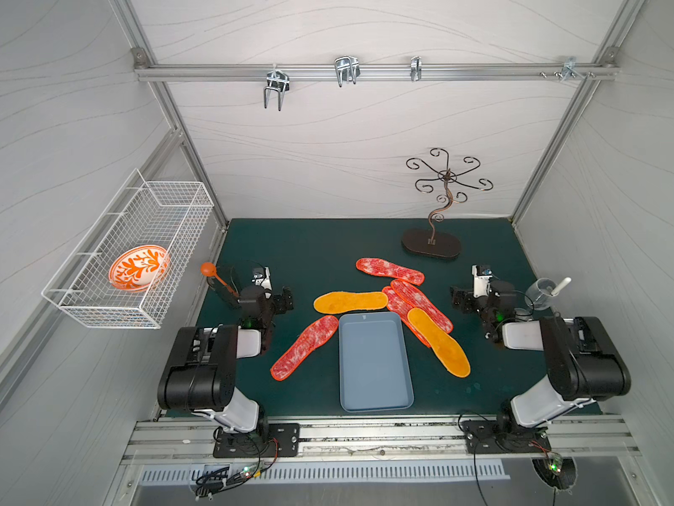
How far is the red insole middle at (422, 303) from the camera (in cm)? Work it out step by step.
Edges: (391, 280), (453, 326)
Real size ≈ 24.3 cm
Size in pixels = √((453 - 391)² + (326 - 280)²) = 77 px
Focal length ≈ 310 px
Distance = focal length × real size / size in pixels = 310 × 24.3 / 77 = 97.8 cm
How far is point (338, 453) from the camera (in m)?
0.74
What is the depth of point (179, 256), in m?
0.68
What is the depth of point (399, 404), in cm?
81.8
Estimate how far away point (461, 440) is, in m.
0.76
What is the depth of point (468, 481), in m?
0.71
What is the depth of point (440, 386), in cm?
84.2
